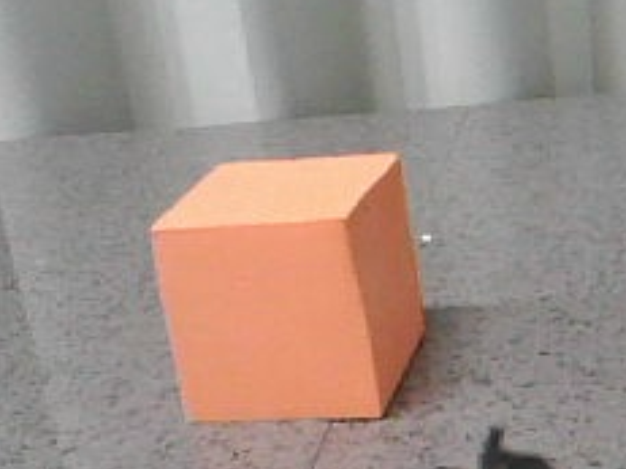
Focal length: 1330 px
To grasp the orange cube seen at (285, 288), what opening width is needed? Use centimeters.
8.2 cm
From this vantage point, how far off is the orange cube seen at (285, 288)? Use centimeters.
I'd estimate 37.6 cm.
